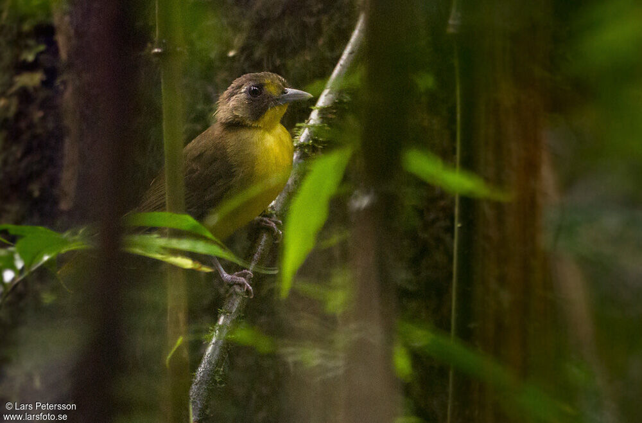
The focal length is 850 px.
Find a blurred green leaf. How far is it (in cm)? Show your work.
Position in the image: (485, 373)
Endpoints: (400, 324), (569, 420)
Size in pixels = sqrt((569 - 400)^2 + (420 - 324)^2) = 194 px
Physical size: about 7.5 cm
Depth = focal length * physical size / size in pixels = 850 * 7.5 / 194 = 32.9 cm
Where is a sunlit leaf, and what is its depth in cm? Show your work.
Position in the image: (182, 244)
Endpoints: (124, 242), (275, 270)
Size in pixels = sqrt((275 - 124)^2 + (270 - 242)^2) = 154 px
Physical size: about 6.1 cm
Depth = focal length * physical size / size in pixels = 850 * 6.1 / 154 = 33.7 cm
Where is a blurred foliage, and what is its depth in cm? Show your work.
Position in the image: (310, 212)
Endpoints: (280, 294), (336, 150)
Size in pixels = sqrt((336 - 280)^2 + (294 - 150)^2) = 155 px
Physical size: about 5.8 cm
Depth = focal length * physical size / size in pixels = 850 * 5.8 / 155 = 31.8 cm
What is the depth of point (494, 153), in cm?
32.4
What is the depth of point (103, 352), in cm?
27.3
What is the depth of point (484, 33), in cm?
29.8
